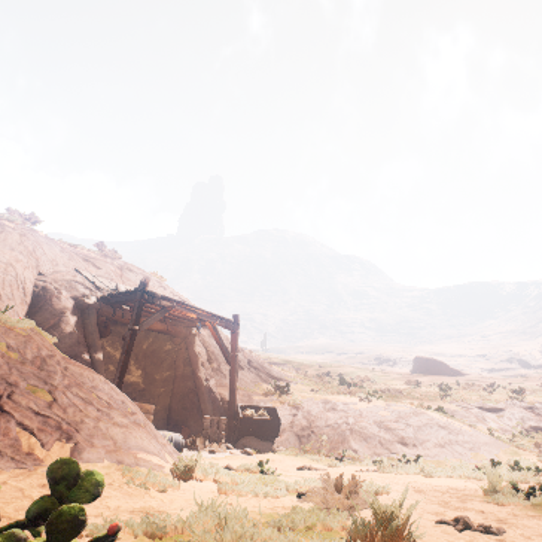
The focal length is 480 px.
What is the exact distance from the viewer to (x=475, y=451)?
1703 cm

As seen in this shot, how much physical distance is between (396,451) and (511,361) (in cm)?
6133

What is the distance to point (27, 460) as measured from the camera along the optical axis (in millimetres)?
6699

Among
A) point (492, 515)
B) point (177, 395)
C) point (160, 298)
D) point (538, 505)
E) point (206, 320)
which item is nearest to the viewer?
point (492, 515)

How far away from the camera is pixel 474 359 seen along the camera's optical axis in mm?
73156

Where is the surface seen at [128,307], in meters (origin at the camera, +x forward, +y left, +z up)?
(17.66, 5.01, -1.30)

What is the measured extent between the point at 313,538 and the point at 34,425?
498 cm

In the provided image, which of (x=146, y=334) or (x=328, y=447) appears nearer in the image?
(x=328, y=447)

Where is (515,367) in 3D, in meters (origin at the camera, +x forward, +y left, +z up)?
(66.89, -35.77, -13.99)

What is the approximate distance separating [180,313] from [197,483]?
11.0 metres

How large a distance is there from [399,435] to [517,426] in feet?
40.6

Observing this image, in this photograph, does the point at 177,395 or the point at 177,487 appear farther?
the point at 177,395

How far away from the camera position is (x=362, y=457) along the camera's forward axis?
629 inches

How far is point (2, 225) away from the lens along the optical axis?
1699cm

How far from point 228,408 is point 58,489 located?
15845 mm

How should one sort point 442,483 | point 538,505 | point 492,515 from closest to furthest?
1. point 492,515
2. point 538,505
3. point 442,483

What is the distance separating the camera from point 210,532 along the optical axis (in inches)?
163

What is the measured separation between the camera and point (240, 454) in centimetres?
1511

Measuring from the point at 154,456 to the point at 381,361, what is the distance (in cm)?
6479

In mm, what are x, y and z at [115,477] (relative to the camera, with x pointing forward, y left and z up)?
(6782, 2075, -2800)

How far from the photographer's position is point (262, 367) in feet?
79.7

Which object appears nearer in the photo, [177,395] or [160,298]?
[160,298]

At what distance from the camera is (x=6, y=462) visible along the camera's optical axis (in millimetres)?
6556
